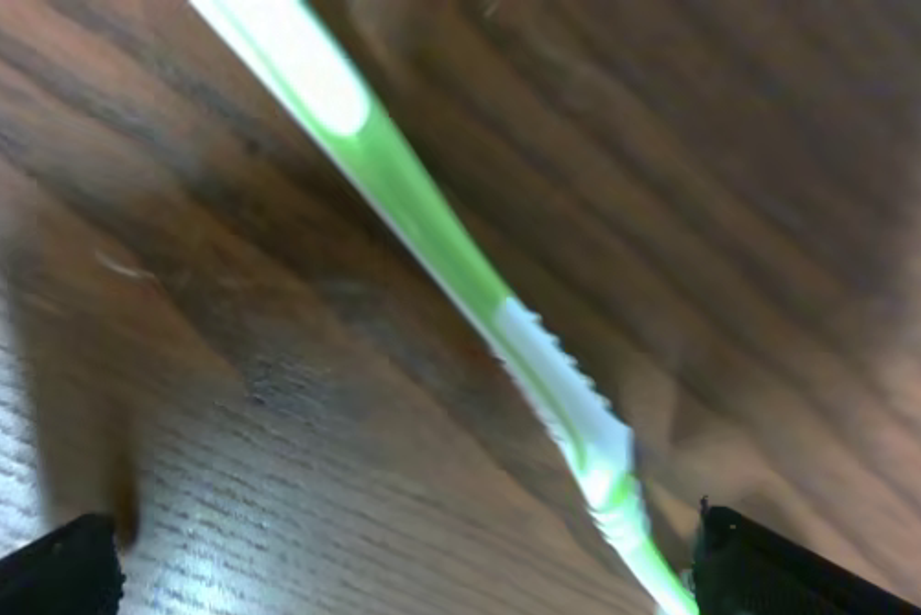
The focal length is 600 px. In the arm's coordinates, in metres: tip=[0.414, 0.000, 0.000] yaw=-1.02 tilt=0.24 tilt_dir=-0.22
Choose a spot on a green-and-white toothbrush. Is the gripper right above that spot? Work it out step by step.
Green-and-white toothbrush: at (272, 30)
Going straight down, the gripper lands at: (377, 507)
Error right in the image ≈ -0.015 m
Error up in the image ≈ 0.075 m
Image right, in the arm's axes = (cos(yaw), sin(yaw)) = (cos(-1.02), sin(-1.02)) = (0.523, -0.852)
Image up, in the arm's axes = (-sin(yaw), cos(yaw)) = (0.852, 0.523)
Move = error right × image right + error up × image up = -0.015 × (0.523, -0.852) + 0.075 × (0.852, 0.523) = (0.056, 0.052) m
Goal = tip + move = (0.414, 0.000) + (0.056, 0.052) = (0.470, 0.052) m
Distance to move = √(0.056² + 0.052²) = 0.076 m
Lined up (within 0.02 m)? 0.076 ≥ 0.02, so no
